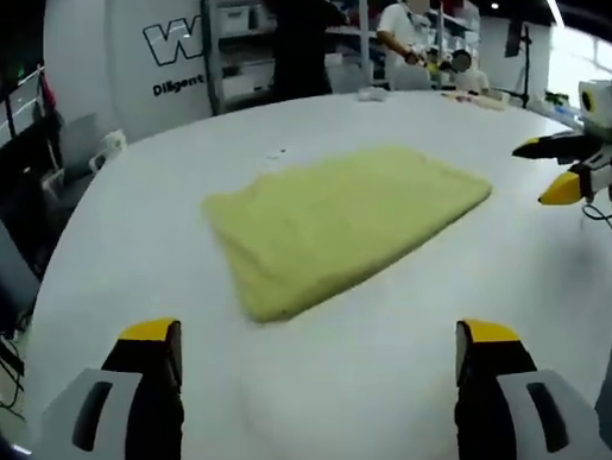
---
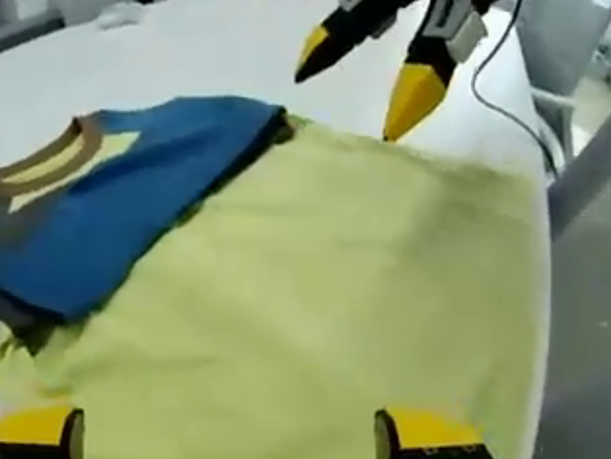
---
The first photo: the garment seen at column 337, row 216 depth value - 275 millimeters
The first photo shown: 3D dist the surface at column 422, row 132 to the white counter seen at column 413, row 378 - 568 millimeters
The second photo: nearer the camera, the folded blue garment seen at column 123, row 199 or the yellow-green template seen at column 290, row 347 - The yellow-green template
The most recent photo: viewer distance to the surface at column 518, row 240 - 279 millimeters
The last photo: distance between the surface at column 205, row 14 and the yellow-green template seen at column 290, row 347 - 1011 millimeters
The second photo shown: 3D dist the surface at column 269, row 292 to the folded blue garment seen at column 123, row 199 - 136 millimeters
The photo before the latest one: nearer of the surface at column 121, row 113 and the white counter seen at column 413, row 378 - The white counter seen at column 413, row 378
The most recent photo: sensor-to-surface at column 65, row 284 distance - 206 millimeters
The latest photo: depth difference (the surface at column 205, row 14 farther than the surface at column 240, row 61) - 375 millimeters
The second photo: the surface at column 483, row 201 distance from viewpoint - 315 millimeters
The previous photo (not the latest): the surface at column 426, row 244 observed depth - 234 millimeters
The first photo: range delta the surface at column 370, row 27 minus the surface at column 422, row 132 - 1457 millimeters
